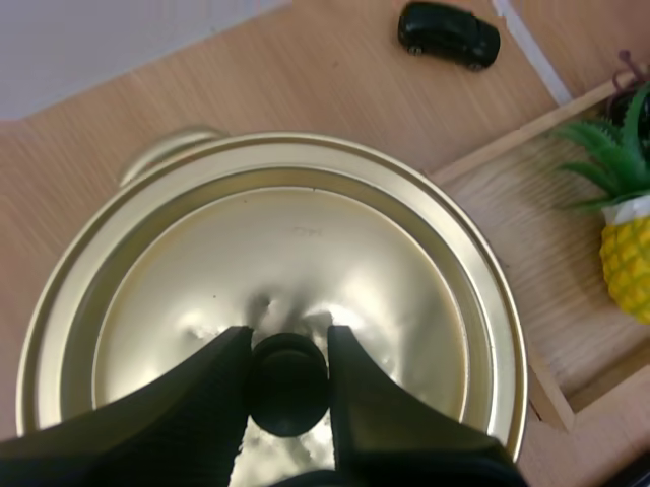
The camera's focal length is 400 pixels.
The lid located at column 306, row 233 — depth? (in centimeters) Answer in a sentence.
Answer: The lid located at column 306, row 233 appears at a camera distance of 15.2 cm.
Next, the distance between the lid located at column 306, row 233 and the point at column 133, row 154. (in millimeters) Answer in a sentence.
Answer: The distance from the lid located at column 306, row 233 to the point at column 133, row 154 is 143 mm.
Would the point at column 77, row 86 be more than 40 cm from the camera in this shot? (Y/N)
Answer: N
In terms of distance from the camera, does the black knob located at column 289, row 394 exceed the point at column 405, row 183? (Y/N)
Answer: N
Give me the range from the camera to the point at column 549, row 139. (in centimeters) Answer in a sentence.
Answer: In this image, the depth of the point at column 549, row 139 is roughly 25.3 cm.
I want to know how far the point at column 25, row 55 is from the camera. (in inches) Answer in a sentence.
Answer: The distance between the lens and the point at column 25, row 55 is 9.2 in.
